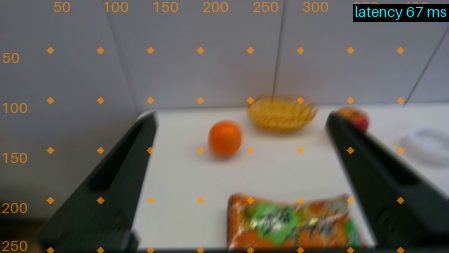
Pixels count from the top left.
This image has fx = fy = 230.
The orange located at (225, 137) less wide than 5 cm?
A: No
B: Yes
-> A
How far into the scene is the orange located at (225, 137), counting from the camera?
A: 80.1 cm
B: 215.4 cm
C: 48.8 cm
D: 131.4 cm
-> C
